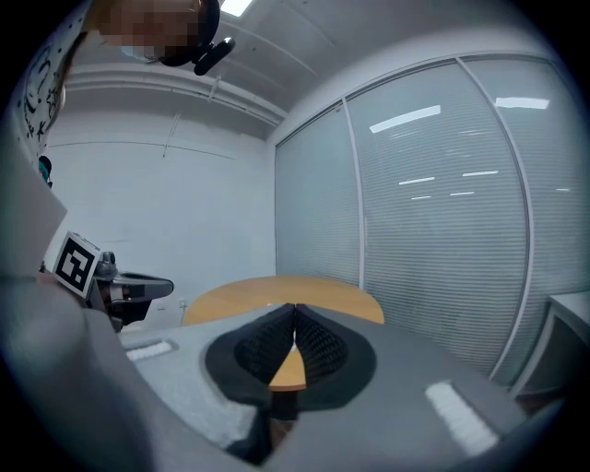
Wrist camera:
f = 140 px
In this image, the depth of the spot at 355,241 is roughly 1.01 meters.
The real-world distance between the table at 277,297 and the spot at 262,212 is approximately 1.41 meters.
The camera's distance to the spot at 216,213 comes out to 1.53 meters.
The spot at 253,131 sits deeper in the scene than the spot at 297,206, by 0.41 meters.
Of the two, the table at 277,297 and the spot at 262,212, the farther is the spot at 262,212.
